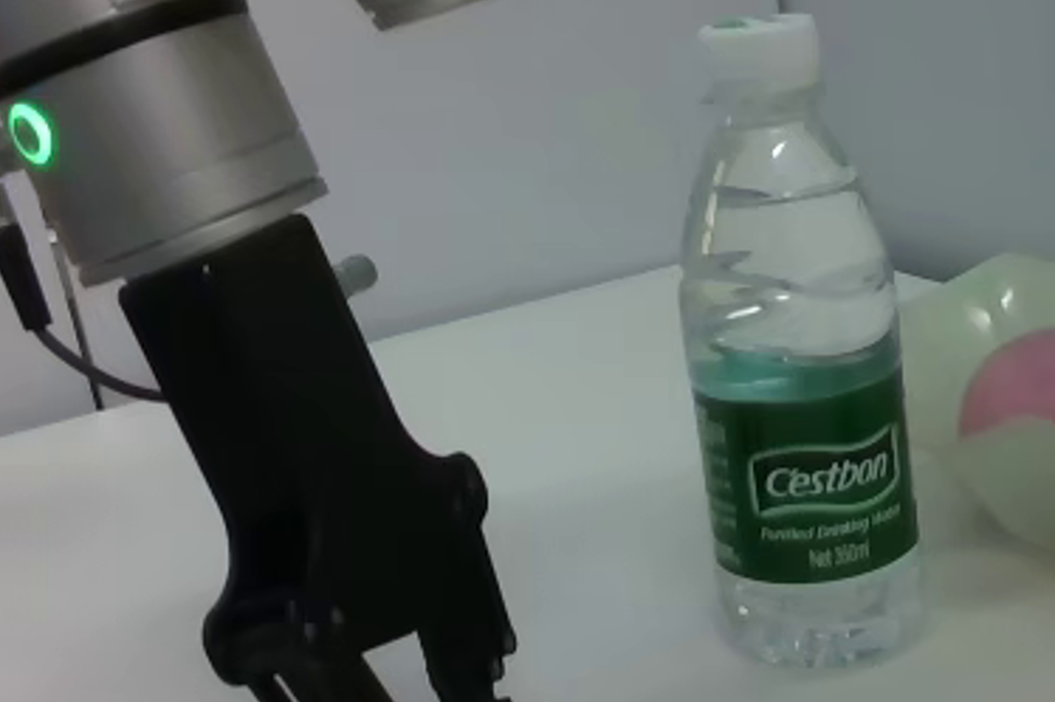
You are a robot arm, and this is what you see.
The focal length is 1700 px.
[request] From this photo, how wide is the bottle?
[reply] Approx. 58 mm.
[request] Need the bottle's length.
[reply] Approx. 178 mm.
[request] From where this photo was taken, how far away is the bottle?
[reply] Approx. 448 mm.
